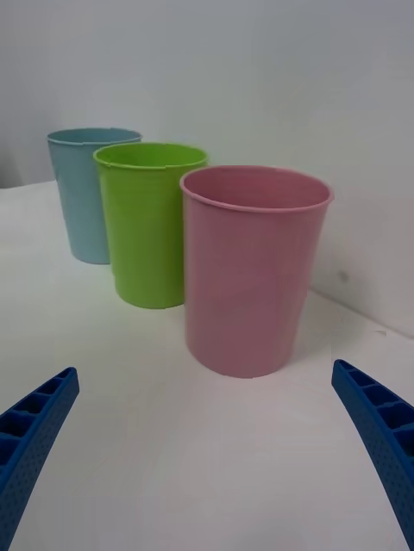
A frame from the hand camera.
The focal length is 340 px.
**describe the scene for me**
Three tapered, open-topped containers stand in a row on a white surface next to a pale wall. The pink one is nearest, with a green one and then a blue one behind it to the left. Two blue gripper fingers show at the lower left and right edges.

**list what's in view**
A pink, a green and a blue bin-like container, a white surface, a pale wall and two blue gripper fingers.

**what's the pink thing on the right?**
An open-topped round bin or cup

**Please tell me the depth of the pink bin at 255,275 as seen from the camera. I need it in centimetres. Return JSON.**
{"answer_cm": 34.1}

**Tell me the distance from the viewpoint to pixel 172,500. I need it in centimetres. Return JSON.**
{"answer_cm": 29.9}

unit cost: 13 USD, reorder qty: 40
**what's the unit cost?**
13 USD

